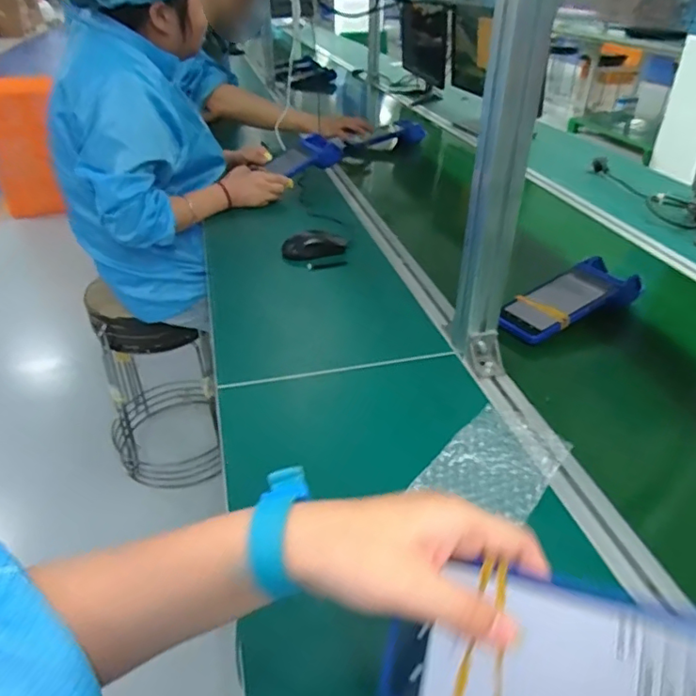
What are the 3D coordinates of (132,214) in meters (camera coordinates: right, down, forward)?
(-0.373, -0.230, 0.959)

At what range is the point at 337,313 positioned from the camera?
34.62 inches

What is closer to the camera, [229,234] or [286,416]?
[286,416]

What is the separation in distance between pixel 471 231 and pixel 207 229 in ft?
2.00

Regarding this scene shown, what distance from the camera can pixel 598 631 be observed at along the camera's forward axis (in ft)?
0.83

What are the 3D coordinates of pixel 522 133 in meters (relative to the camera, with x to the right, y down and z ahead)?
(0.170, -0.210, 0.541)

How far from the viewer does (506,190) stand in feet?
1.88

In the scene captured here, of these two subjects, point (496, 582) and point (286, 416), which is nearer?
point (496, 582)

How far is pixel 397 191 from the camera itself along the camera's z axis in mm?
2258

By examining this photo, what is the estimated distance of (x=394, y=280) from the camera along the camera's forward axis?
0.87 m

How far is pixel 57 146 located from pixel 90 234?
186mm

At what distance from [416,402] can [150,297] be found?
708 millimetres

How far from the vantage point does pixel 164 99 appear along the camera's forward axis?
3.193 feet

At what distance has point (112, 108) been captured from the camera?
34.34 inches

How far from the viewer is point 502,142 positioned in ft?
1.80

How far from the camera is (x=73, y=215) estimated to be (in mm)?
1103

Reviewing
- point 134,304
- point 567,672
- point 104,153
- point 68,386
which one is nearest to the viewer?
point 567,672

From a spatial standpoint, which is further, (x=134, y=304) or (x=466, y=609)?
(x=134, y=304)

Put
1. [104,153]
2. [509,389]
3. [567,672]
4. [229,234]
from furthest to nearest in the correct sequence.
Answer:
[229,234]
[104,153]
[509,389]
[567,672]

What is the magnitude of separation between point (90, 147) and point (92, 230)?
0.22 meters

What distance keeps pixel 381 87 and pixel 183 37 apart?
1461 mm

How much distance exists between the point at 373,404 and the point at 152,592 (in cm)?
43.3

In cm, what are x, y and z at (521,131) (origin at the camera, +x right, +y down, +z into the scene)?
(16.9, -21.1, 54.0)
